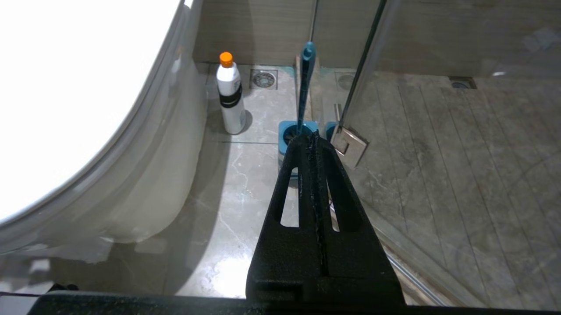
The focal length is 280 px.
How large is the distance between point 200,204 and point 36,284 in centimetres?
39.3

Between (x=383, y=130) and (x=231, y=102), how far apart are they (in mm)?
404

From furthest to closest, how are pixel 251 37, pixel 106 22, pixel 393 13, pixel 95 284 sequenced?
1. pixel 251 37
2. pixel 95 284
3. pixel 106 22
4. pixel 393 13

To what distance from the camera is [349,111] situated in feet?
1.46

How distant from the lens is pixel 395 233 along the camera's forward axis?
0.62 metres

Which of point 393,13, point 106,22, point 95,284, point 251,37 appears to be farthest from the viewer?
point 251,37

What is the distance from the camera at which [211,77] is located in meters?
0.91

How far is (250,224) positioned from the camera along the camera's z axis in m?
0.69

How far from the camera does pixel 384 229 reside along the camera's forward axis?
2.086 feet

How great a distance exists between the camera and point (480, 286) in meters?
0.57

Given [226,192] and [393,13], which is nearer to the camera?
[393,13]

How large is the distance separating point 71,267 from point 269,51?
2.599 feet

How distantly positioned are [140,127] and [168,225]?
37.1 centimetres

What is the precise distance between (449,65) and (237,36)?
2.307 ft

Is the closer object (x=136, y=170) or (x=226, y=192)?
(x=136, y=170)

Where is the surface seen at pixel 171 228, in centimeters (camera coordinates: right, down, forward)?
(-26.4, 17.1, 67.5)

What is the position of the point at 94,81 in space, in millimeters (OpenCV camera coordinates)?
(-254, -104, 380)

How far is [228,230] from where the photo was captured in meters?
0.68

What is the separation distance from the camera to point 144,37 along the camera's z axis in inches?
16.66

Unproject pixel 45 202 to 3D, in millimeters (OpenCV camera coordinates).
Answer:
(-254, 49, 300)

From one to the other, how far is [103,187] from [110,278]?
0.39 meters

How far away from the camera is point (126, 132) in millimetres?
349

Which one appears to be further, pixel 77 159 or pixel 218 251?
pixel 218 251
